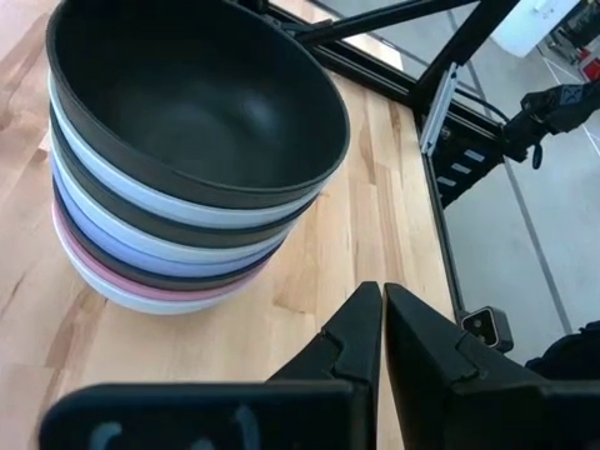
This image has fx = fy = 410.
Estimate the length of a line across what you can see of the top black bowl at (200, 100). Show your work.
True span ≈ 14.3 cm
Edge pixels: (61, 104), (343, 104)
Apparent span = 343 − 61 = 282 px
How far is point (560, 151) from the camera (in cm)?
336.7
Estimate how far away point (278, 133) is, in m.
0.27
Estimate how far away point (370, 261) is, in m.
0.47
